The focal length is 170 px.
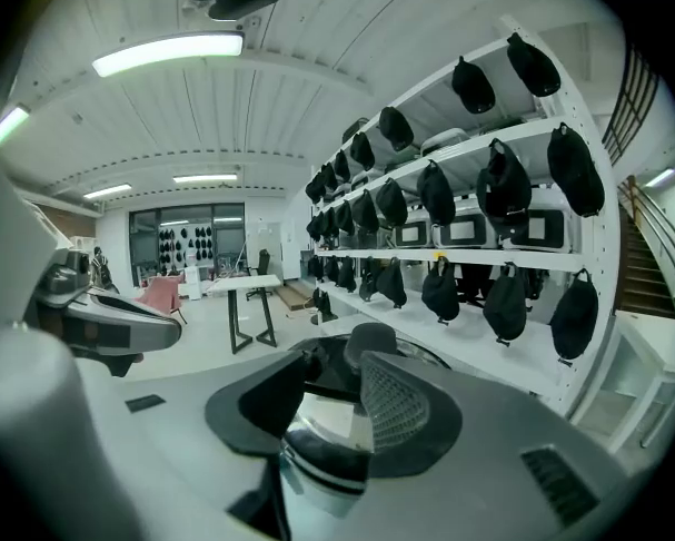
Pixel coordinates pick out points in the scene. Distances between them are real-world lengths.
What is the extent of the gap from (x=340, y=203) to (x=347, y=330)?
127.7 cm

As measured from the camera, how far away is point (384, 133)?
2.351 feet

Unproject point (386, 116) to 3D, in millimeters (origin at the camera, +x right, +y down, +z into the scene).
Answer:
(252, -772, 650)

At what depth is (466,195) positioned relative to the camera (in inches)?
38.69

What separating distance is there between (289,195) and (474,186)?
462.7cm

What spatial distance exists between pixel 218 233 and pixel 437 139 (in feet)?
16.529

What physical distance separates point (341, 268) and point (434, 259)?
0.681 meters

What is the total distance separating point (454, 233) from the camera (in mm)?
738

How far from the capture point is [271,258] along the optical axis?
420.0 cm

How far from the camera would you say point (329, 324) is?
192.4cm

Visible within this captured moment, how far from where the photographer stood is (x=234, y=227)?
4.147m

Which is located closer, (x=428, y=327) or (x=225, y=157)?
(x=428, y=327)

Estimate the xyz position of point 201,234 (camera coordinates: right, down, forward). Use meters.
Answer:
(-3.718, -0.993, 3.778)

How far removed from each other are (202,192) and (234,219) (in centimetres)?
114.4

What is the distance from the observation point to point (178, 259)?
137.52 inches

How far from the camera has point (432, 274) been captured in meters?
0.646

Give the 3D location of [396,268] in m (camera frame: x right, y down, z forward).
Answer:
(0.294, -0.008, 0.815)

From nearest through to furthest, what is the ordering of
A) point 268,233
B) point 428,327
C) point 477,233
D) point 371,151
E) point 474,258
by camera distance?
point 474,258
point 477,233
point 428,327
point 371,151
point 268,233

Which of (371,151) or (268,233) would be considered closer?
(371,151)

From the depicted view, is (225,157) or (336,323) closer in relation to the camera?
(336,323)

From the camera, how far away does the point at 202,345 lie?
1605 mm

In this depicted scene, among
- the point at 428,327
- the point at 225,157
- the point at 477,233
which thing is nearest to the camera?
the point at 477,233

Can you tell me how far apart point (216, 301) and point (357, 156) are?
4.070m
